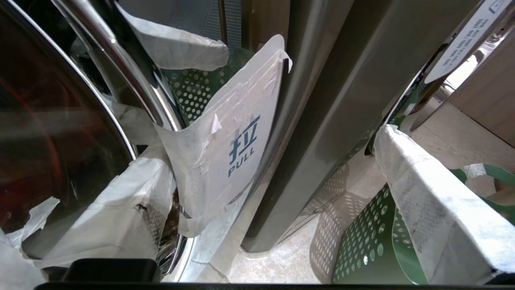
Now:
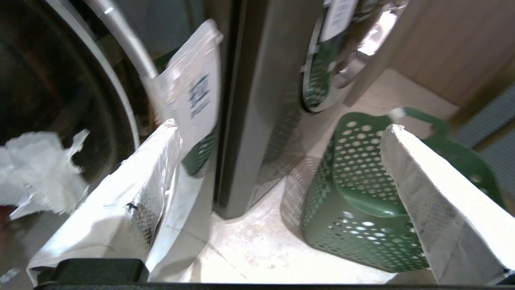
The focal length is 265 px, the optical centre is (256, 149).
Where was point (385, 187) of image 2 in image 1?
hidden
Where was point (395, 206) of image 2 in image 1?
hidden
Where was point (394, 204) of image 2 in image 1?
hidden
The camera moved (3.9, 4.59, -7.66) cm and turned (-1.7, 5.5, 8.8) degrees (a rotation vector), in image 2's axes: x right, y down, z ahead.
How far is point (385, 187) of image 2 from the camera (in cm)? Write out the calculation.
In image 1: hidden, so can't triangulate
Depth ≈ 77.1 cm
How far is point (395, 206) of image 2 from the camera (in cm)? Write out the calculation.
In image 1: hidden, so can't triangulate
Depth ≈ 77.5 cm
